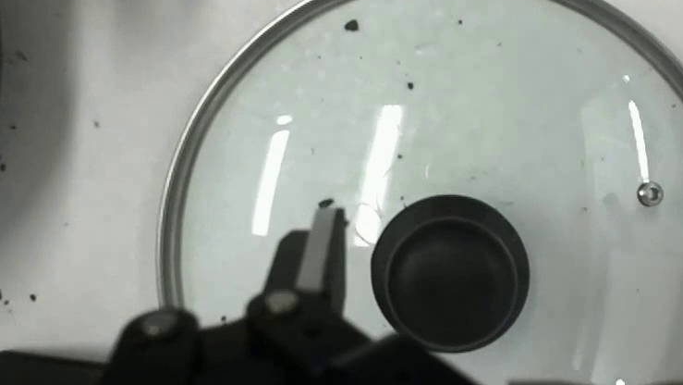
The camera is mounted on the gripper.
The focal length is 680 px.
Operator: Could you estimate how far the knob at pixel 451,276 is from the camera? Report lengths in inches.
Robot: 10.8 in or so.
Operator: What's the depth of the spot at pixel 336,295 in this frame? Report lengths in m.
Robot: Depth: 0.129 m.
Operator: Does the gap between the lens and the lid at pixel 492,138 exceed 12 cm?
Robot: Yes.
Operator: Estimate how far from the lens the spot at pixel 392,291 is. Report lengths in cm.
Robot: It's 28.0 cm away.
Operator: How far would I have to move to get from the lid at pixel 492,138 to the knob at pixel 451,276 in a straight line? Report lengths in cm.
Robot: Just about 6.8 cm.
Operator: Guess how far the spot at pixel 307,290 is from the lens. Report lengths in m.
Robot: Close to 0.122 m.
